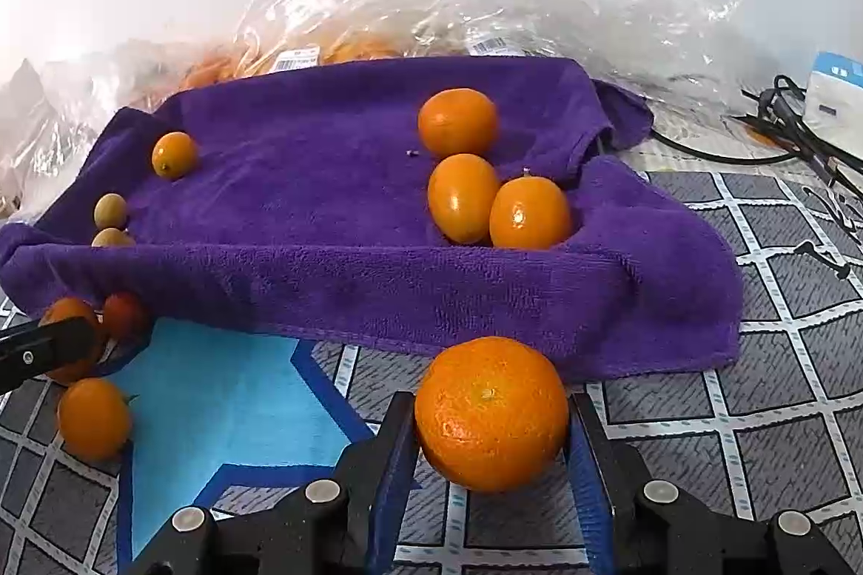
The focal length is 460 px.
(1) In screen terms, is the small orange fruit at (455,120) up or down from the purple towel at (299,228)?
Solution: Up
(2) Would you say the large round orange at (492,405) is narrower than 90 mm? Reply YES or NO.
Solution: YES
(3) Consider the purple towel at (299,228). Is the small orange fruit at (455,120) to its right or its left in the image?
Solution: Right
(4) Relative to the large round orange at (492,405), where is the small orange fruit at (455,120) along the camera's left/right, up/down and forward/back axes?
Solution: 18 mm to the left, 110 mm up and 114 mm forward
